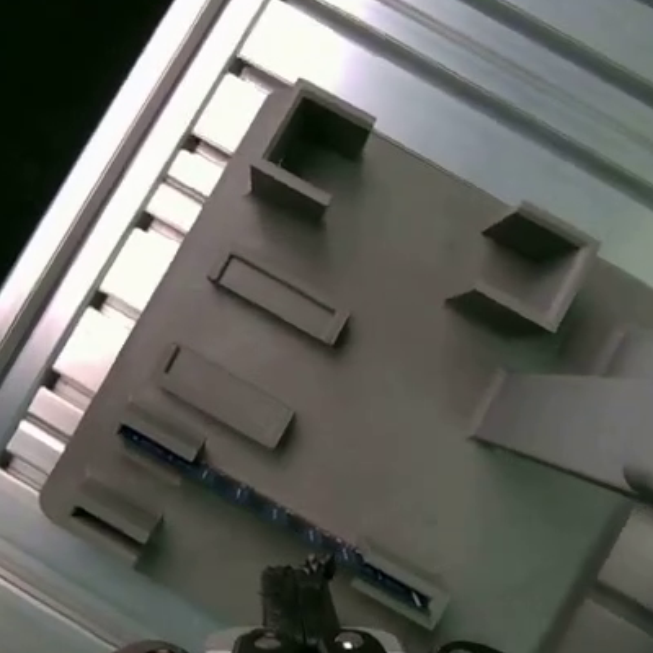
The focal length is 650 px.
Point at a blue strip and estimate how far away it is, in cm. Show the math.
Location: (209, 477)
Opposite edges: (119, 429), (428, 602)
Size in pixels = sqrt((428 - 119)^2 + (602 - 429)^2) = 354 px
Physical size: about 13.5 cm
Depth = focal length * physical size / size in pixels = 650 * 13.5 / 354 = 24.8 cm
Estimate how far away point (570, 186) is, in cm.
27.7
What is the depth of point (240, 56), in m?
0.283
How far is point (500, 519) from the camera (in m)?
0.267
